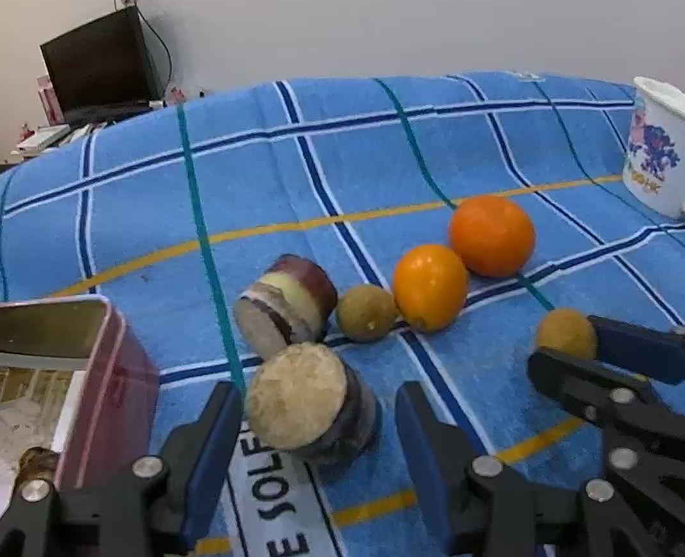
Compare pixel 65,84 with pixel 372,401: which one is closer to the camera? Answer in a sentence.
In this photo, of pixel 65,84 and pixel 372,401, the one closer to the camera is pixel 372,401.
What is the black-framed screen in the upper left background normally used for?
It is normally used for displaying images or video.
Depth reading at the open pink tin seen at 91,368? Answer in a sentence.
The range from the camera to the open pink tin seen at 91,368 is 11.0 cm.
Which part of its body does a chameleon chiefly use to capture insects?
A chameleon chiefly uses its long, sticky tongue to capture insects.
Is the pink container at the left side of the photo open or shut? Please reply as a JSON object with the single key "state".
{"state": "open"}
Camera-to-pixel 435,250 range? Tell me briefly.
Looking through the camera, pixel 435,250 is about 17.4 cm away.
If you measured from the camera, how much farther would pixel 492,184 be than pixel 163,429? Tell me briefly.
The extra depth of pixel 492,184 over pixel 163,429 is 12.4 cm.
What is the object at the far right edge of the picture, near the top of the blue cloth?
It is a white cup with a floral design.
